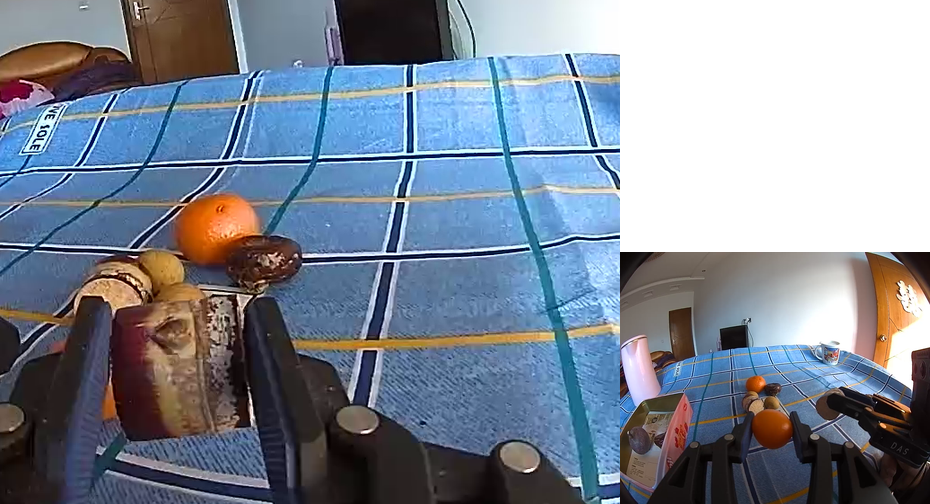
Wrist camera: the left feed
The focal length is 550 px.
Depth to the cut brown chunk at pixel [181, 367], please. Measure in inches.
The camera is 4.4 in from the cut brown chunk at pixel [181, 367].

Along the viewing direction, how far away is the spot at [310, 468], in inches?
Around 3.1 in.

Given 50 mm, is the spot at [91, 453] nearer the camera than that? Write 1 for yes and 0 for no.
0

